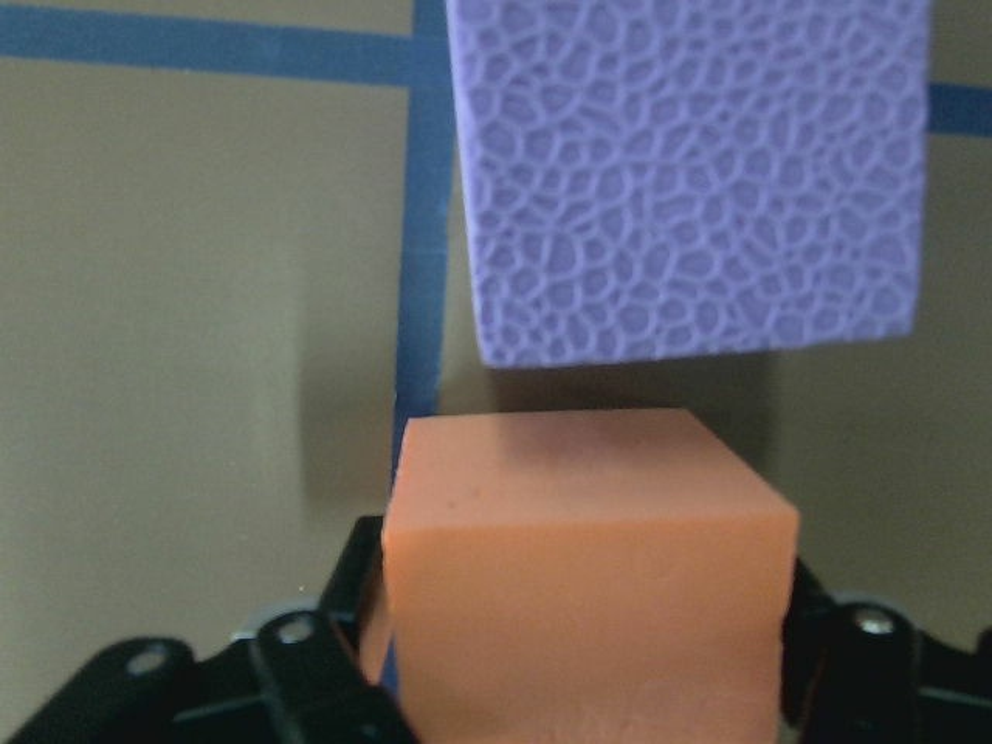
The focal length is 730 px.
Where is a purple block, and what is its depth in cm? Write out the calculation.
Location: (692, 171)
Endpoints: (464, 183), (924, 183)
Apparent span = 924 − 464 = 460 px
Actual span ≈ 5.9 cm
Depth = focal length × actual span ÷ apparent span = 730 × 5.9 ÷ 460 = 9.4 cm
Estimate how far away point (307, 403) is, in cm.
16.2
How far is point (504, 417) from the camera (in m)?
0.16
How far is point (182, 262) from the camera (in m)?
0.15
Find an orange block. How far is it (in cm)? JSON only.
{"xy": [588, 560], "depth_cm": 11.1}
